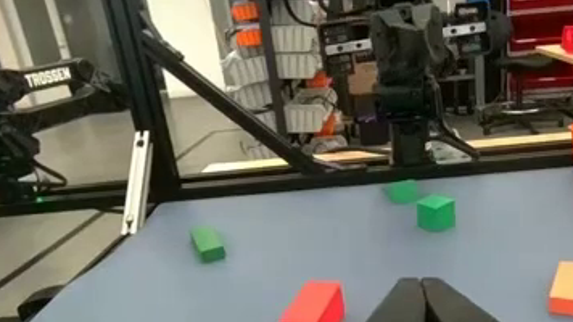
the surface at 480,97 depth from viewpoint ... 149.6 inches
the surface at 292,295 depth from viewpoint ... 18.2 inches
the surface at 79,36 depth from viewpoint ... 181.1 inches
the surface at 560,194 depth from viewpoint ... 22.8 inches
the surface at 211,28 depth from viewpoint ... 200.5 inches
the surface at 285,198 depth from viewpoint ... 28.4 inches
